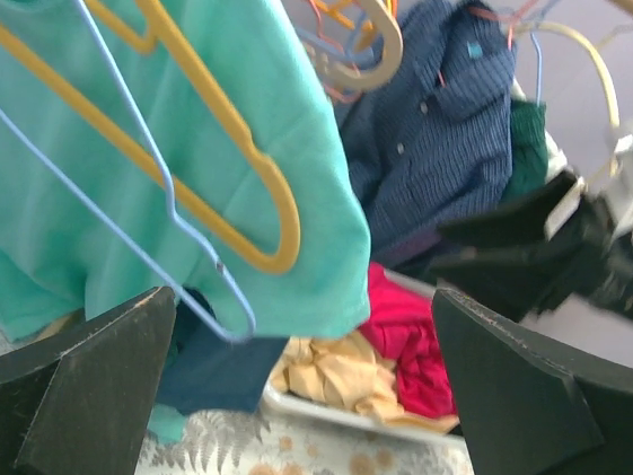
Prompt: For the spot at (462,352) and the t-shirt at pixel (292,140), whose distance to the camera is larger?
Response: It's the t-shirt at pixel (292,140).

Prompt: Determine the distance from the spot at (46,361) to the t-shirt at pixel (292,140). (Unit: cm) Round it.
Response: Approximately 17 centimeters.

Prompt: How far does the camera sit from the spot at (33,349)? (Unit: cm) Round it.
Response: Close to 9 centimeters.

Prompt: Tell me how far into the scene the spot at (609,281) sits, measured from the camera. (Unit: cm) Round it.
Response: About 32 centimeters from the camera.

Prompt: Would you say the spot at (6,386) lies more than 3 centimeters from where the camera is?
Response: Yes.

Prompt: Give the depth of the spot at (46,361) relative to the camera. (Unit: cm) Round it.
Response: I'd say 8 centimeters.

